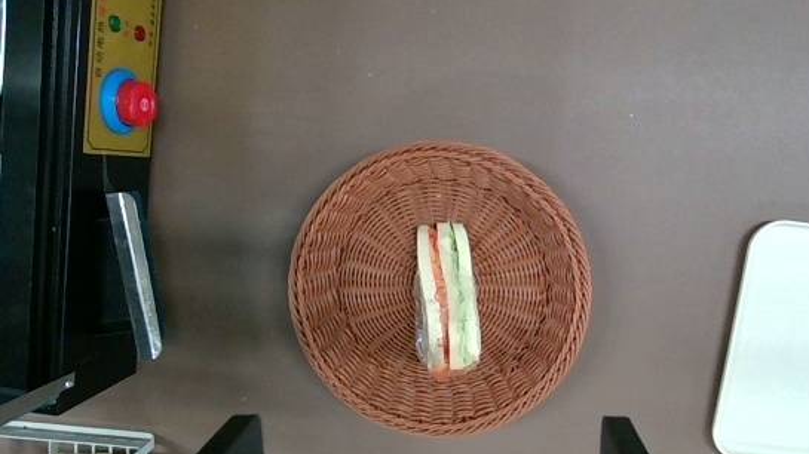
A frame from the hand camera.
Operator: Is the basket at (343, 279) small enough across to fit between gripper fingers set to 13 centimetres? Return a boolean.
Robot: false
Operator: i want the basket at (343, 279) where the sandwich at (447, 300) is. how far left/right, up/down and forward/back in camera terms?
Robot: 11.3 centimetres to the right, 1.3 centimetres down, 8.3 centimetres back
